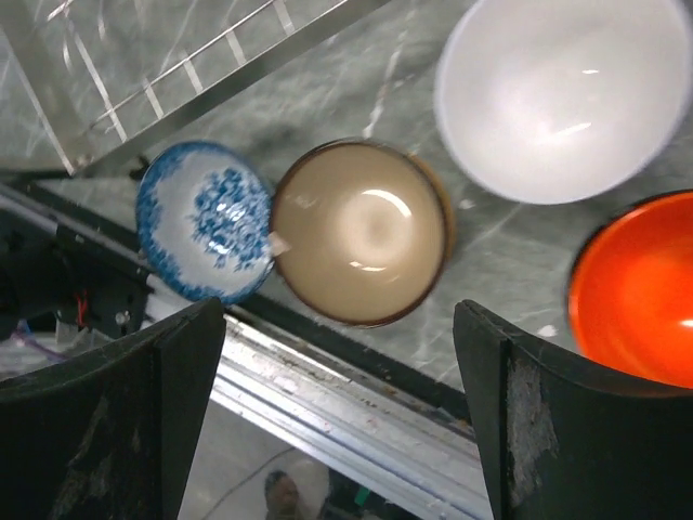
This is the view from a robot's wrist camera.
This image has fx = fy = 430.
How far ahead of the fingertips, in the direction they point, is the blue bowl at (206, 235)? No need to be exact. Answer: Around 15 centimetres to go.
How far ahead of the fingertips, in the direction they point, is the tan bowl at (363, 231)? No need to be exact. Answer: Around 12 centimetres to go.
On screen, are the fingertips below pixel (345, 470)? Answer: No.
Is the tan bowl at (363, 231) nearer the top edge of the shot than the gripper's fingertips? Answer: Yes.
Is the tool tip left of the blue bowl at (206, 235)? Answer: No
